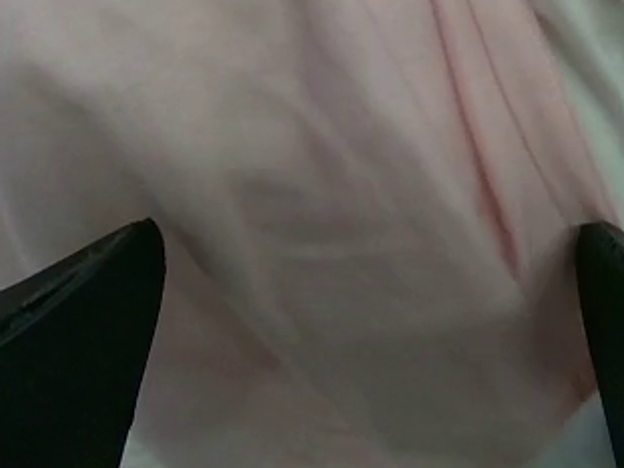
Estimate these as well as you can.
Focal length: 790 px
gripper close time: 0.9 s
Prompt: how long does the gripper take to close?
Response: The gripper takes 0.9 s to close.

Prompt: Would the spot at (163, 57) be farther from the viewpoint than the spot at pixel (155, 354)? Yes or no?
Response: No.

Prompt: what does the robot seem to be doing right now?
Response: It looks like it's handling or about to grasp some fabric.

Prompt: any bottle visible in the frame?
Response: No, there's no bottle in view.

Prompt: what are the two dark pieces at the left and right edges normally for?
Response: They look like gripper fingers, which are used to grip and hold things.

